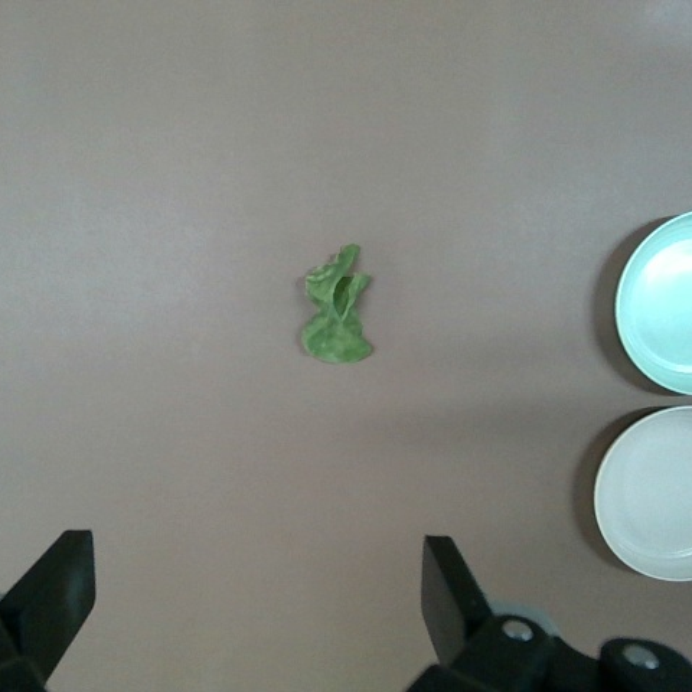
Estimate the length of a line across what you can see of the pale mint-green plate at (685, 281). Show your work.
True size: about 18.8 cm
Edges: (683, 215), (683, 392)
Size in pixels = 392 - 215 = 177 px
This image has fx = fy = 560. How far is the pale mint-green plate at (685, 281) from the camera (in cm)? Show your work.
Distance from the camera = focal length * true size / size in pixels = 560 * 18.8 / 177 = 59.5 cm
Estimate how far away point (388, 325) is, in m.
0.615
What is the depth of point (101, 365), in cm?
62.3
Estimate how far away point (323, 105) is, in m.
0.593
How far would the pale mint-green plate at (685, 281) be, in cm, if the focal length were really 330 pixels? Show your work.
Distance from the camera = focal length * true size / size in pixels = 330 * 18.8 / 177 = 35.1 cm
